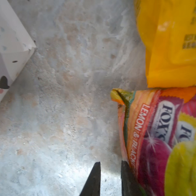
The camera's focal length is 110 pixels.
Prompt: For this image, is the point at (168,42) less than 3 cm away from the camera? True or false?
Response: False

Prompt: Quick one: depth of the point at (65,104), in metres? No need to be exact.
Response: 0.13 m

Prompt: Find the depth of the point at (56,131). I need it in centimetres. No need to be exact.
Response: 13 cm

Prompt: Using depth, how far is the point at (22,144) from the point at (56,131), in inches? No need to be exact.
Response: 2 in

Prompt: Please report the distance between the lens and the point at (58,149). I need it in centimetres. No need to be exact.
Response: 13 cm

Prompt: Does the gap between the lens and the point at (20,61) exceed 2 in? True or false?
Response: True

